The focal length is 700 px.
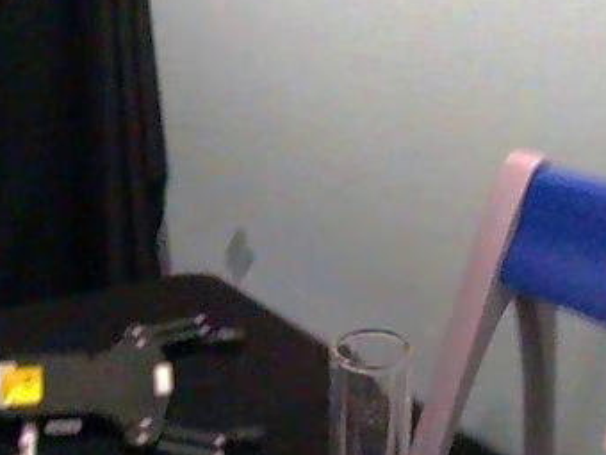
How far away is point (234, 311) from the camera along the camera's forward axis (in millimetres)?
826

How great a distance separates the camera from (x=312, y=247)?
75.1cm

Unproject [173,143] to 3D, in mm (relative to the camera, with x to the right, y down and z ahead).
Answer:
(-173, -111, 967)

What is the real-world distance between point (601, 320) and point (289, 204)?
46.6 centimetres

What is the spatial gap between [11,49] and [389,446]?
88.7 centimetres

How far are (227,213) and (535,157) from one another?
1.785ft

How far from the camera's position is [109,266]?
99.4 centimetres

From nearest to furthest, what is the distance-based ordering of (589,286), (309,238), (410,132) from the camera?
(589,286)
(410,132)
(309,238)

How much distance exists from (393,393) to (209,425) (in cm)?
50.1

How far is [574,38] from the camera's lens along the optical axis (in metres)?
0.467

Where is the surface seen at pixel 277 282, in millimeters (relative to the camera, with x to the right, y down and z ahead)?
(-29, 65, 819)

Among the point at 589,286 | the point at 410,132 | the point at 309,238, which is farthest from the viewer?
the point at 309,238

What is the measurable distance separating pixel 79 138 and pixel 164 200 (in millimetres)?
140

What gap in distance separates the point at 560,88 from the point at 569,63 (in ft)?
0.057

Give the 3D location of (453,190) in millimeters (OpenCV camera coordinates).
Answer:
(124, -30, 576)

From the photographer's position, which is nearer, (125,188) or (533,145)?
(533,145)

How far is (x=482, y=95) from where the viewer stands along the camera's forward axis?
538 millimetres

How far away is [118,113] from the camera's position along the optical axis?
0.951 metres

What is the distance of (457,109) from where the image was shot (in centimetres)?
56.0

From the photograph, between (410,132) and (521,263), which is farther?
(410,132)

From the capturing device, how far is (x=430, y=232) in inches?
23.83

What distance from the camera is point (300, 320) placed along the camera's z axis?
0.792 m

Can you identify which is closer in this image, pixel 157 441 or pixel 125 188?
pixel 157 441
